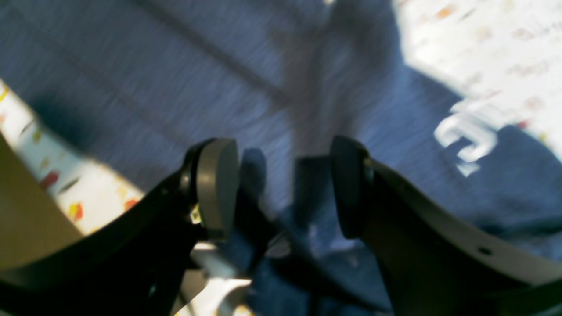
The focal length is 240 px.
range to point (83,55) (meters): 0.19
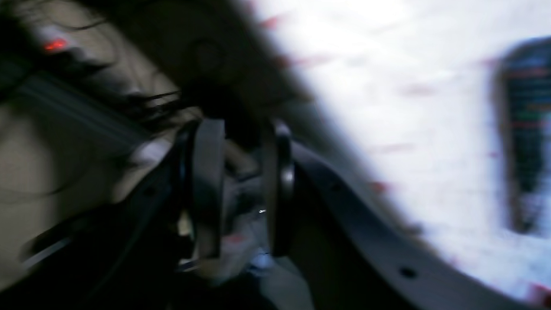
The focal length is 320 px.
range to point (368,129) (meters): 0.20
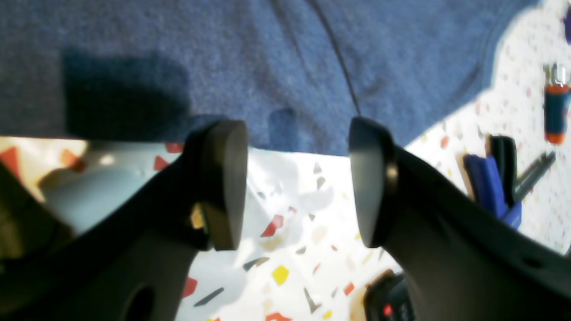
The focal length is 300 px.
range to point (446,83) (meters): 0.25
